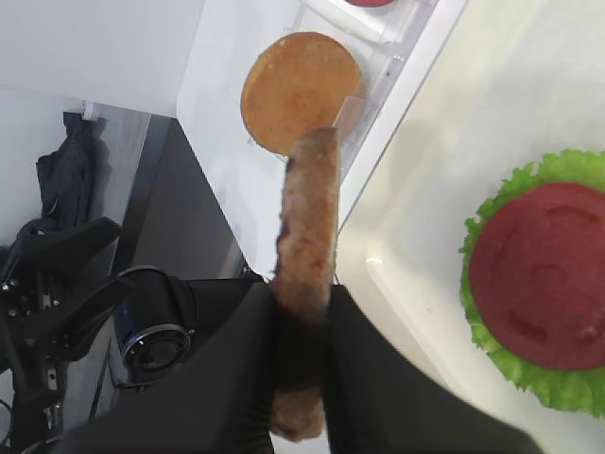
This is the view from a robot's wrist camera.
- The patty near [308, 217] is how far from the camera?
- about 11 centimeters
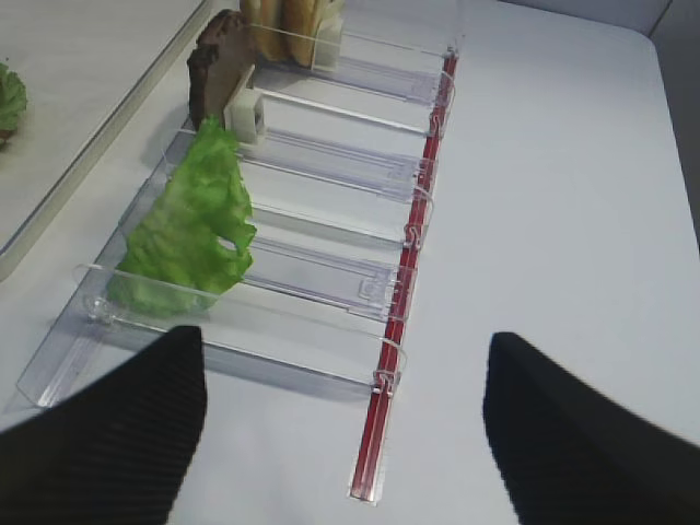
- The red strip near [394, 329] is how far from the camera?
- about 32 centimeters
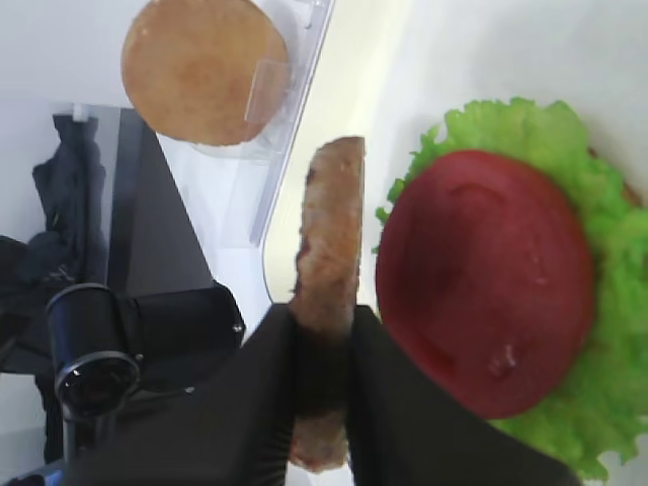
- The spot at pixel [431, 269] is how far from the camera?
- about 17 centimeters
